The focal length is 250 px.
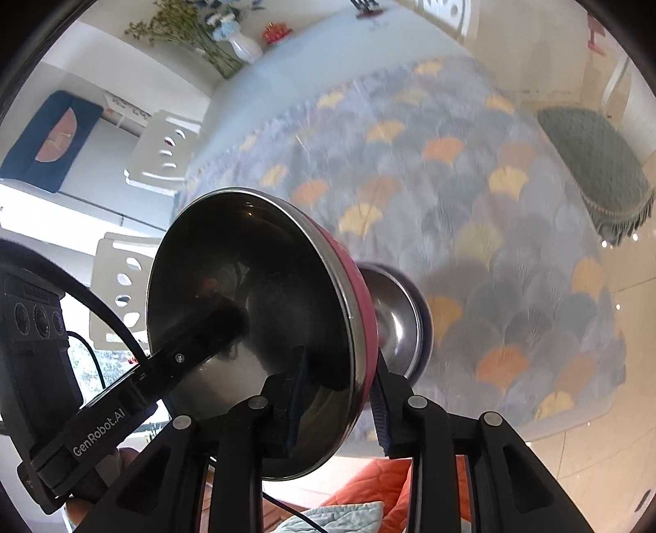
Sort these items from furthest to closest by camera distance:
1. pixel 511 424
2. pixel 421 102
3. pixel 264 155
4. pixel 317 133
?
pixel 264 155 > pixel 317 133 > pixel 421 102 > pixel 511 424

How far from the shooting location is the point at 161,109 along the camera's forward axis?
59.8 centimetres

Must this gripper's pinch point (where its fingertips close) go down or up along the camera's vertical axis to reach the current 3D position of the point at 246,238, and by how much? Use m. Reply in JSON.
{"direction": "up", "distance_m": 0.063}

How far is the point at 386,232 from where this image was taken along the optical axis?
28.0 cm

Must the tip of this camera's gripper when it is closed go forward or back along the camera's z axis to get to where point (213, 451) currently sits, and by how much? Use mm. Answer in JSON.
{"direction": "back", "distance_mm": 69}

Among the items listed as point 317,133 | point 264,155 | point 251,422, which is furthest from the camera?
point 264,155

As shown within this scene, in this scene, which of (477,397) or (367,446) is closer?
(477,397)

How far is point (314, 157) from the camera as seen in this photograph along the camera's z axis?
0.352 m

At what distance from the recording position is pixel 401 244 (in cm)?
26.9

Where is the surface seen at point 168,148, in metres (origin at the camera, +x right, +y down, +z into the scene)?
(-0.554, -0.485, 0.634)

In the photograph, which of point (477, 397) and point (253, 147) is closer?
point (477, 397)

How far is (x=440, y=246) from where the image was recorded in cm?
24.8

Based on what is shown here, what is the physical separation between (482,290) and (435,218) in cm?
9.4

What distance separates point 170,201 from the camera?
1.090 metres

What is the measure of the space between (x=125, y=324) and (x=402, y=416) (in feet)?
2.503

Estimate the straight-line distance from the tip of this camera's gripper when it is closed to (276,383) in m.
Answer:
0.048

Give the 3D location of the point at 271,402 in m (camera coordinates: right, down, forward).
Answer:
(-0.019, 0.037, 0.075)

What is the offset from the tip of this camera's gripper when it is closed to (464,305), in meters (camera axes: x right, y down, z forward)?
(0.133, -0.021, 0.097)

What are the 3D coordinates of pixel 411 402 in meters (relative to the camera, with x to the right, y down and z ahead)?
(0.026, 0.036, 0.072)

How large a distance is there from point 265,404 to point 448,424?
0.057 m

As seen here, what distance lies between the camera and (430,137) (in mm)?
270

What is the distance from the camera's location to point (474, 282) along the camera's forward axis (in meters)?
0.225

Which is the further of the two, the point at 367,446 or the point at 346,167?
the point at 346,167

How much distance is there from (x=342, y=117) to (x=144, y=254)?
68.9 cm

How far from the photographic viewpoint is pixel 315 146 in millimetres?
355

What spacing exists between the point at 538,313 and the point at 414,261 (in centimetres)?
14.8

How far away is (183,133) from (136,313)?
0.653 m
